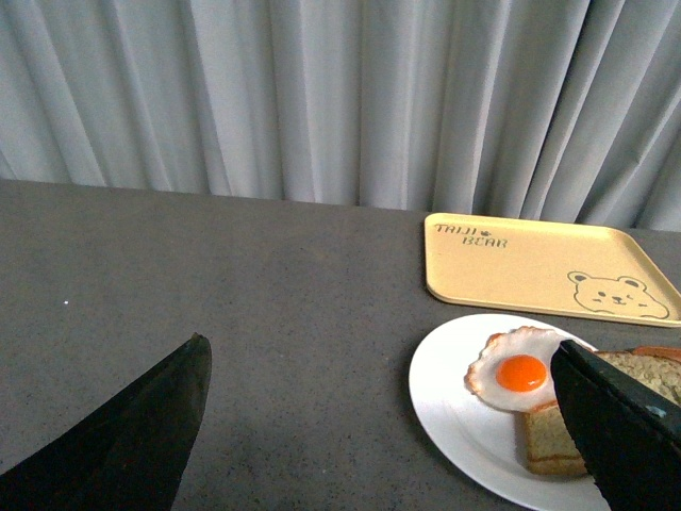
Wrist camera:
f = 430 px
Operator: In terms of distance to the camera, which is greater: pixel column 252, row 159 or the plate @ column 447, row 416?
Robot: pixel column 252, row 159
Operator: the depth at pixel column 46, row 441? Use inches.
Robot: about 13.5 in
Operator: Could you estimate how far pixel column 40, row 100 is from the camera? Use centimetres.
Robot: about 69.4 cm
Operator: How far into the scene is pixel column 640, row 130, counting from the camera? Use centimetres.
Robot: about 59.0 cm
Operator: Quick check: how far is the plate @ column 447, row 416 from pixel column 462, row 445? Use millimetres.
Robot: about 30 mm
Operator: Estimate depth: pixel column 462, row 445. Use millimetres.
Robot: about 330 mm
